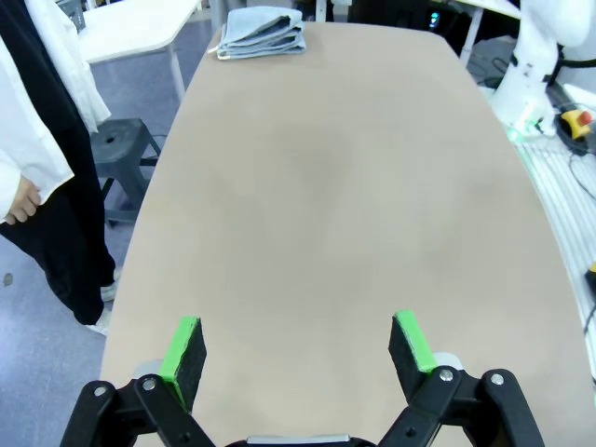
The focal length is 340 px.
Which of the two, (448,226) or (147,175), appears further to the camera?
(147,175)

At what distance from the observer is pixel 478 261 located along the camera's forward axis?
38.2 cm

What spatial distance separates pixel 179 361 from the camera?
10.2 cm

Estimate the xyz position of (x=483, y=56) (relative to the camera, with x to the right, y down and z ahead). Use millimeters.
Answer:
(1293, -1198, 1871)

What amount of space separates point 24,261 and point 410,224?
6.056 ft

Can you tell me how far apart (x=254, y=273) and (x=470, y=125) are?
0.458 m

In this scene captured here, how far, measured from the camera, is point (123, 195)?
1.540 metres

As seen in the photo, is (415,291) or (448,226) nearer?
(415,291)

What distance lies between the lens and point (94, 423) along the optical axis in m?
0.070

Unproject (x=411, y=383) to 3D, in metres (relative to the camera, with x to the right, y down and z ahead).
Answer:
(0.041, 0.055, 0.108)

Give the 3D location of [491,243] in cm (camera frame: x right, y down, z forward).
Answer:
(25.7, 1.9, 39.7)

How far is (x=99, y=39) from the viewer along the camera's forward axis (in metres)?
0.823

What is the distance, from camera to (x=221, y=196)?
439mm

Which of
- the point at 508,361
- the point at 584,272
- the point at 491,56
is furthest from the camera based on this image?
the point at 491,56

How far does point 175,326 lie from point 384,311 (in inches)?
8.91

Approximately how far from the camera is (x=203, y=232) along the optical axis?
16.01 inches

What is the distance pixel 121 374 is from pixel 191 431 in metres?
0.305

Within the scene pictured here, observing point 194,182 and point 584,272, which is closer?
point 194,182

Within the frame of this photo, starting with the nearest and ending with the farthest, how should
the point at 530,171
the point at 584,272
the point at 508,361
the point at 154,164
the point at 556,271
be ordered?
the point at 508,361 → the point at 556,271 → the point at 584,272 → the point at 530,171 → the point at 154,164

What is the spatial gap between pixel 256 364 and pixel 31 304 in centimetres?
155.3

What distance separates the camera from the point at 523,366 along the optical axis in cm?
30.4

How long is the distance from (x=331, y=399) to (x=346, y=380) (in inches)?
1.00

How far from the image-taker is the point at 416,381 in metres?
0.104
